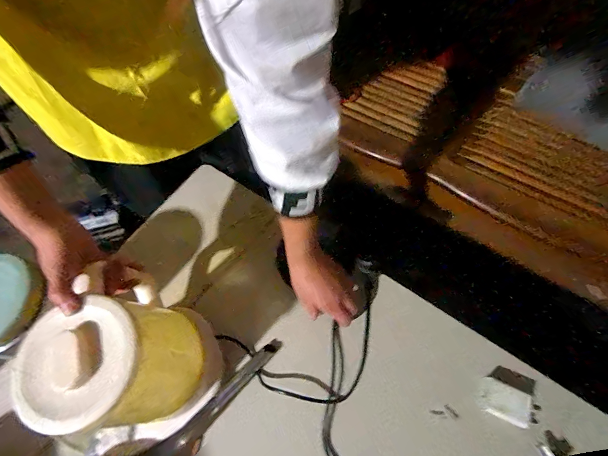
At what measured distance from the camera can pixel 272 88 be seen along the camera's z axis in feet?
0.893

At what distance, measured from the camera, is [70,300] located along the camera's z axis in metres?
0.345

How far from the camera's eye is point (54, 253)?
362 millimetres

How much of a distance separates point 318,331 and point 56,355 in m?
0.427

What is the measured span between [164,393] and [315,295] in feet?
0.800

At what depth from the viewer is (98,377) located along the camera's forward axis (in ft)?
1.041

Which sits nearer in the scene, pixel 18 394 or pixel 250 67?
pixel 250 67

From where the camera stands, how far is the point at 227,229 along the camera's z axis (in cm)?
65.1

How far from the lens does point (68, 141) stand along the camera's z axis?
1.740 feet

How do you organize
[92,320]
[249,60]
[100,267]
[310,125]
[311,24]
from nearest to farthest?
[311,24] → [249,60] → [310,125] → [92,320] → [100,267]

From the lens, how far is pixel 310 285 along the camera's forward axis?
0.475 metres

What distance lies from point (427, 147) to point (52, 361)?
0.911 m

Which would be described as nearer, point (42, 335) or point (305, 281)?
point (42, 335)

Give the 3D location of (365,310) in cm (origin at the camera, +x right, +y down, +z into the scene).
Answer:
(10.7, 14.4, 54.2)

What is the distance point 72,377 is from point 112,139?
0.375m

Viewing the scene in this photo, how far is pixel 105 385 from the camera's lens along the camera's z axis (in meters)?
0.317

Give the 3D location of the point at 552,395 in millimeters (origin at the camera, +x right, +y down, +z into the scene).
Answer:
(366, 245, 460)

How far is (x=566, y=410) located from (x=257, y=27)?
2.013 feet

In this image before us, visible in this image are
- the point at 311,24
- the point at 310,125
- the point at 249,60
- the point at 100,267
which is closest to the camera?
the point at 311,24

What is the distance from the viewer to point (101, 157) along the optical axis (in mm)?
565

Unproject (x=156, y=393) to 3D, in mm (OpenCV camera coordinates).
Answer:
(-194, 217, 411)

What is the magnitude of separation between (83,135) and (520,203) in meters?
0.906

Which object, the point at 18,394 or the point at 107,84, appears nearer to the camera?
the point at 18,394
